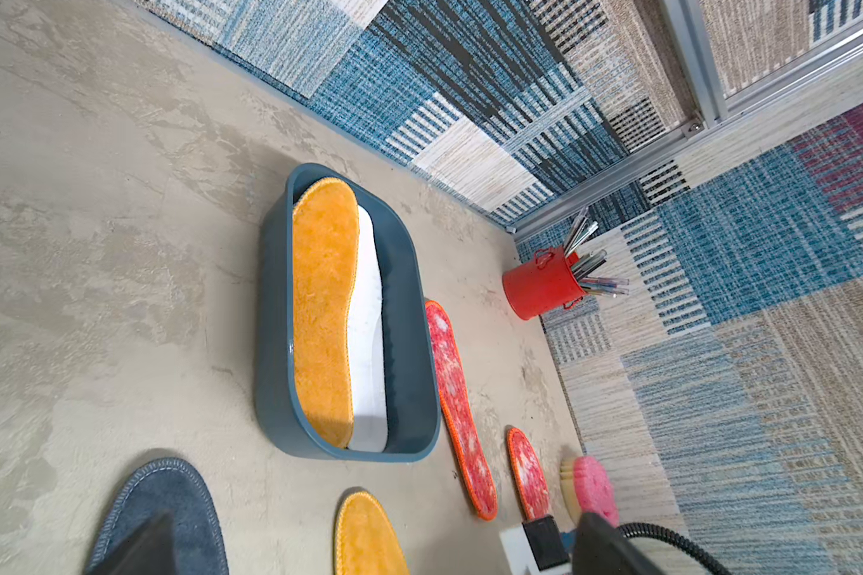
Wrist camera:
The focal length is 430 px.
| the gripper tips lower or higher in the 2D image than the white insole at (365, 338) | lower |
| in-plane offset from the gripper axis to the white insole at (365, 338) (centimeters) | 1.2 to the left, 14.4 down |
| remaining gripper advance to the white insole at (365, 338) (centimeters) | 29.5 |
